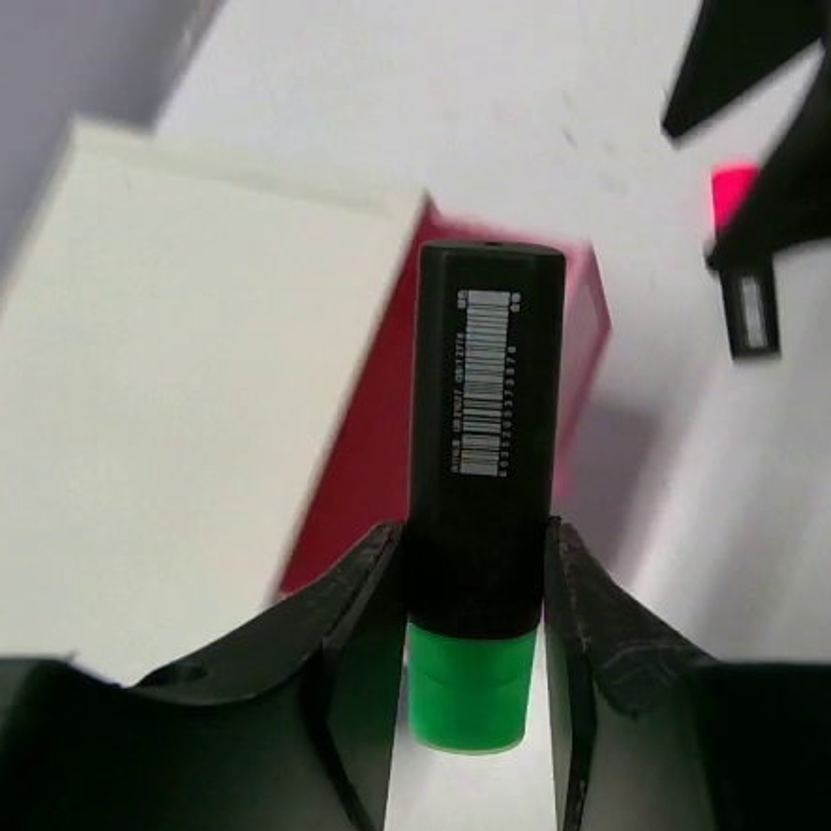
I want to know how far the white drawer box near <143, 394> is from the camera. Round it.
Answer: Looks like 27 cm.
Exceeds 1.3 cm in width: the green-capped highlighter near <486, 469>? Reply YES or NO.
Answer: YES
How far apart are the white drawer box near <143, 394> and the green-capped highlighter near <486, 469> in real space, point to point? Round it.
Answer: It's about 20 cm.
